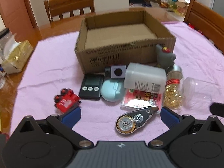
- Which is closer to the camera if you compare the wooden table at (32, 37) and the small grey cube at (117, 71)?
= small grey cube
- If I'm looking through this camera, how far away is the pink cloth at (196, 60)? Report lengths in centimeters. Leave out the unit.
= 33.6
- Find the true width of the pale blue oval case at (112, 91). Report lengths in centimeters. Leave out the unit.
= 5.2
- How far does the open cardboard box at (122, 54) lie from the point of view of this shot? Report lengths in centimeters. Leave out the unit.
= 28.4
